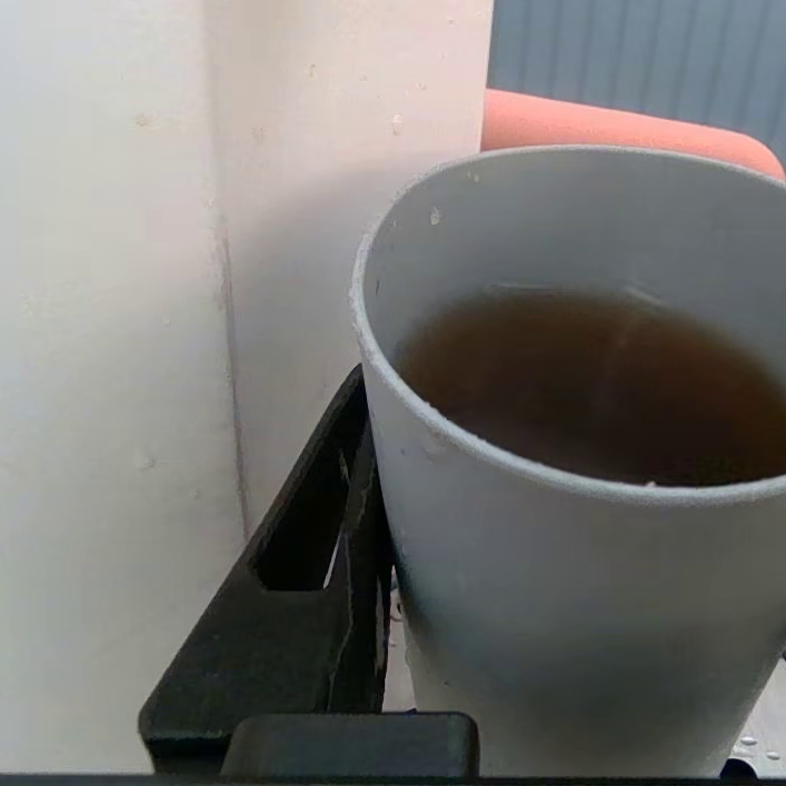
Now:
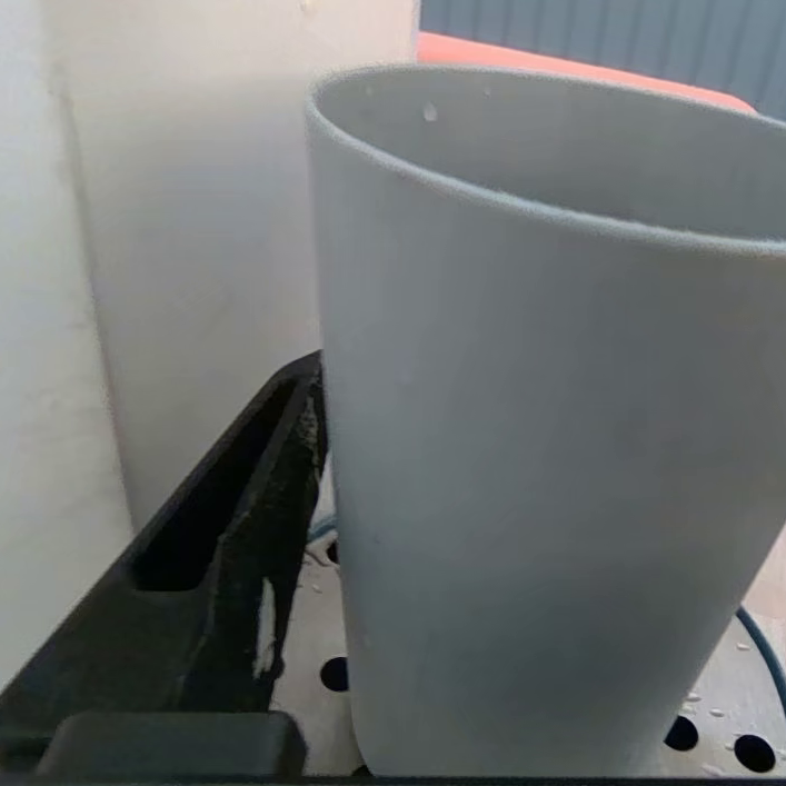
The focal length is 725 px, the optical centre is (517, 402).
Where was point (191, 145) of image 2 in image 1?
[311, 262]
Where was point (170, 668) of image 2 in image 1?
on the gripper
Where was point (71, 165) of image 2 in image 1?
[225, 292]
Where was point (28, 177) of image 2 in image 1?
[192, 306]
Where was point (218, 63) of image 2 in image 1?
[334, 191]
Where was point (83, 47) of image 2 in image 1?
[239, 196]
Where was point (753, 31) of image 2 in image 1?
[763, 72]
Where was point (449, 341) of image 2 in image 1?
moved
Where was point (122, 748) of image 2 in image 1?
on the gripper
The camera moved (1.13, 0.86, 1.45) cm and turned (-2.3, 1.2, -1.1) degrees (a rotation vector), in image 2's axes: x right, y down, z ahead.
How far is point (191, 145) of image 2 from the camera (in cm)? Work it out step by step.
Match in image 1: (311, 262)
Lens distortion: small
Without the rotation = (311, 262) rotated by (2.3, -1.2, 1.1) degrees = (296, 226)
Shift in x = 296 - 191 = 105 px
Pixels from centre = 296 - 517 = -221 px
Depth = (focal length * move right - pixels from centre * move ahead) / shift = (725 * 1.13 - (-221) * 1.45) / 105 = (819.25 - (-320.45)) / 105 = 1139.7 / 105 = 10.9 cm
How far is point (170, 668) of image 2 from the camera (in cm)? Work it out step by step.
Match in image 1: it moves with the camera, so can't triangulate
Depth by eye: about 7.2 cm
